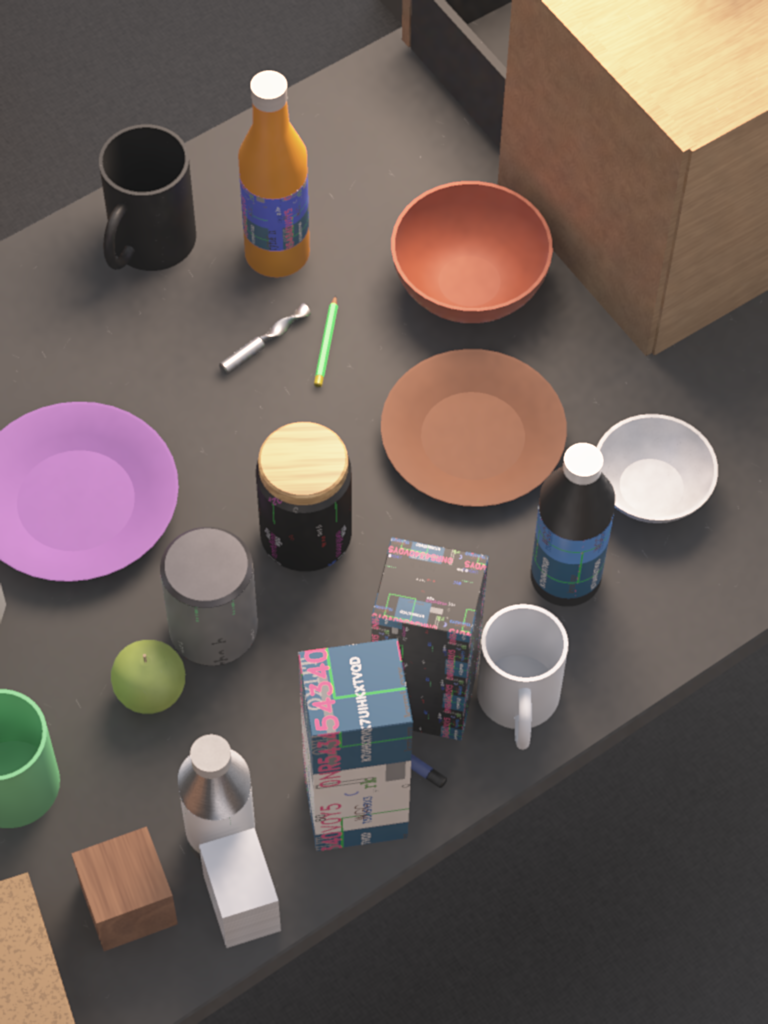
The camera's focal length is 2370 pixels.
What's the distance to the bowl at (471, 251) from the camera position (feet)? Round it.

Roughly 7 feet.

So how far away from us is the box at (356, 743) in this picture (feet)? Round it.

Roughly 6 feet.

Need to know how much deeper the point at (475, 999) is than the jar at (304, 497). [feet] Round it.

Roughly 3 feet.

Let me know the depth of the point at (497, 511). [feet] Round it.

Roughly 7 feet.

